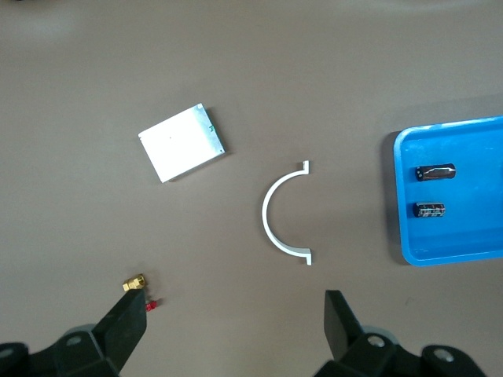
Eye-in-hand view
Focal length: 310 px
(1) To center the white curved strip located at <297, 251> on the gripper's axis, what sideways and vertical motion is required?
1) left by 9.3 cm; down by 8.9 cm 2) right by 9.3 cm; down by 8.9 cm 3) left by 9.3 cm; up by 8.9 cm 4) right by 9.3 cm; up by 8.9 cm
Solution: 2)
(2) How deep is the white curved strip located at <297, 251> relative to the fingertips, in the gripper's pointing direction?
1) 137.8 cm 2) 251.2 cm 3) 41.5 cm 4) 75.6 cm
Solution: 3)
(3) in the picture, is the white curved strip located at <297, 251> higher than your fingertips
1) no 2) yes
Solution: 2)
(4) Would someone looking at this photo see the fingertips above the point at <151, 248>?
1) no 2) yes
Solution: 1)
